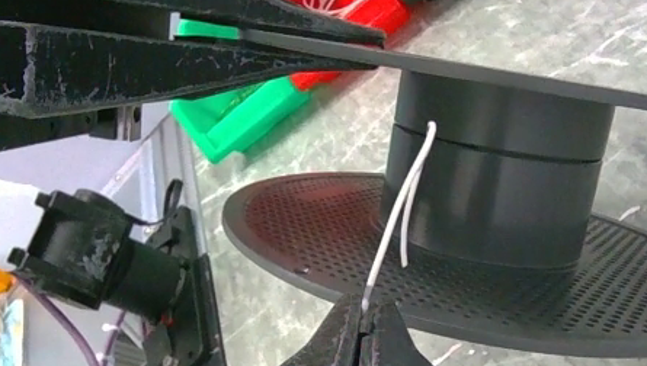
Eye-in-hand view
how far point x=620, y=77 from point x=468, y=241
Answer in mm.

217

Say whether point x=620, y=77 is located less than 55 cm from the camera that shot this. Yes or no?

Yes

